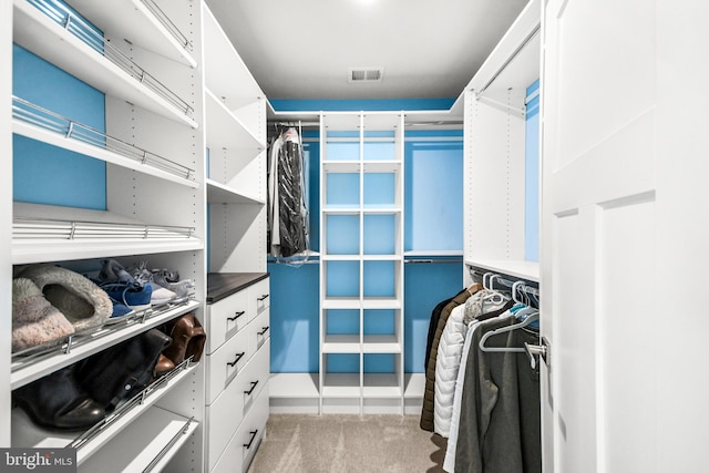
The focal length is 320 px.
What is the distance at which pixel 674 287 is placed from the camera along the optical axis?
43cm

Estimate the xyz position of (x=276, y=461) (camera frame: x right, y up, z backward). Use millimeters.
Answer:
(-472, -1360, -1960)

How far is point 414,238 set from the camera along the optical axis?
2883mm

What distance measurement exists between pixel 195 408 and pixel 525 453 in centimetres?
134

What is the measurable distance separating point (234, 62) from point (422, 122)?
1511 mm

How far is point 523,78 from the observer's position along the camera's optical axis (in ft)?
6.67

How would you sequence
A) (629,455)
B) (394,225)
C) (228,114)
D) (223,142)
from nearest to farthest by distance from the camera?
(629,455), (228,114), (223,142), (394,225)

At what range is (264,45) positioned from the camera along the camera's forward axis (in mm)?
2123

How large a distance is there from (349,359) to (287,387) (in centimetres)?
56

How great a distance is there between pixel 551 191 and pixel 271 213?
1900 mm

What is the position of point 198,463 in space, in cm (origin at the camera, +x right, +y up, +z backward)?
(-63, -92, -131)

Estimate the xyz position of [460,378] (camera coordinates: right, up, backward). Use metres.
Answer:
(0.45, -0.61, -1.39)

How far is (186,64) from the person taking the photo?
1.31 meters

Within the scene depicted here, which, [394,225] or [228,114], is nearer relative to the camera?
[228,114]

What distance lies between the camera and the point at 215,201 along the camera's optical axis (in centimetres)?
217

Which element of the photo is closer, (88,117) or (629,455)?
(629,455)

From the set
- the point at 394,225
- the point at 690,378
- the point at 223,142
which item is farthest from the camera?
the point at 394,225

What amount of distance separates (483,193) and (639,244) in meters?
1.78

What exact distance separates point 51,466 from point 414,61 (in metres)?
2.60

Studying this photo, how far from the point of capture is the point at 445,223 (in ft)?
9.43

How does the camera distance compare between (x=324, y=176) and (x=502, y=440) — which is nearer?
(x=502, y=440)

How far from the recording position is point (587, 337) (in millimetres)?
722

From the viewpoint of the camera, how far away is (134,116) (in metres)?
1.32
